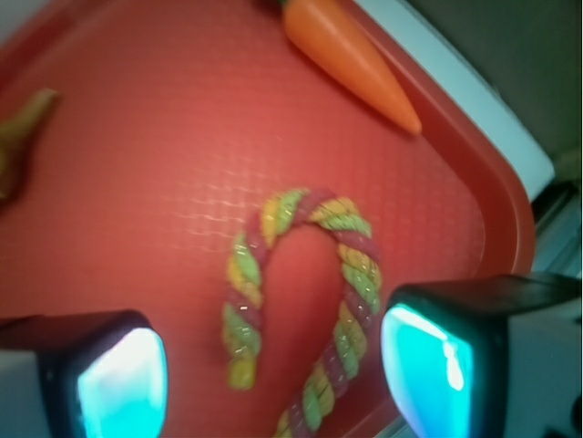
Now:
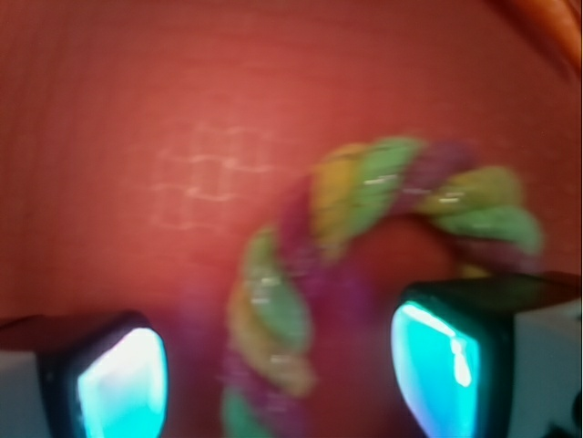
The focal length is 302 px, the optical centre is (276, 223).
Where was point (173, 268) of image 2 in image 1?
[198, 255]
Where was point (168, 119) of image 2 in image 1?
[194, 183]
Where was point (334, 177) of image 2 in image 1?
[269, 207]
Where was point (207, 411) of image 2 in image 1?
[217, 328]
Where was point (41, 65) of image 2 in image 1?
[126, 156]
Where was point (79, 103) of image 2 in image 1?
[149, 176]
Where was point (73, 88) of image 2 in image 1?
[145, 169]
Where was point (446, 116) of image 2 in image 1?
[332, 172]
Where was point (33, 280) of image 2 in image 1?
[126, 265]
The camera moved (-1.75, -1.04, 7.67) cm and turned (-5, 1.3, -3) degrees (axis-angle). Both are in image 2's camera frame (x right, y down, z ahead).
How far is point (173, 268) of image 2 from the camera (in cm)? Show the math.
In image 1: (198, 255)
Lens distortion: small
With the camera's turn undone = (198, 255) rotated by (5, -1.3, 3) degrees = (190, 224)
Parallax in y = 224 - 268 = -44 px
Pixels from centre = 224 - 223 = 1 px
Depth = (focal length · move down - pixels from centre · move ahead) / parallax = (302 · (-1.04) - 1 · 7.67) / (-44) = (-314.08 - 7.67) / (-44) = -321.75 / (-44) = 7.3 cm
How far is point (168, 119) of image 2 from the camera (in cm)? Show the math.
In image 1: (194, 183)
Lens distortion: small
With the camera's turn undone = (194, 183) rotated by (5, -1.3, 3) degrees = (188, 151)
Parallax in y = 151 - 119 = 32 px
Pixels from centre = 151 - 223 = -72 px
Depth = (focal length · move down - pixels from centre · move ahead) / parallax = (302 · (-1.04) - (-72) · 7.67) / 32 = (-314.08 - (-552.24)) / 32 = 238.16 / 32 = 7.4 cm
